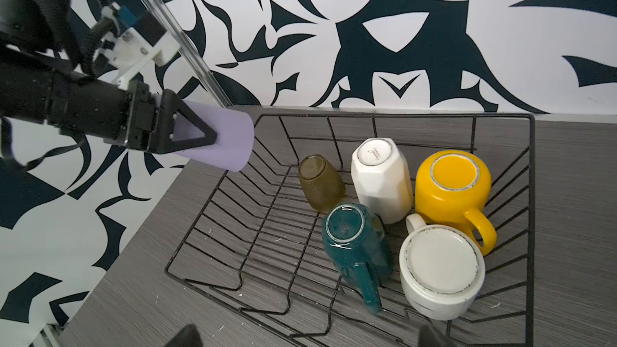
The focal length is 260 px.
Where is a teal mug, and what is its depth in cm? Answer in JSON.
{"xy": [353, 231], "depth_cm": 29.3}
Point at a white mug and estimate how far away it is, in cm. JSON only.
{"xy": [442, 263], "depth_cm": 27.1}
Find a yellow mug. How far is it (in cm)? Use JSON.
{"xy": [452, 178], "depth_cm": 29.8}
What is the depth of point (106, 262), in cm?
70.5
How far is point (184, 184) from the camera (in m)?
0.72
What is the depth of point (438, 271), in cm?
26.8
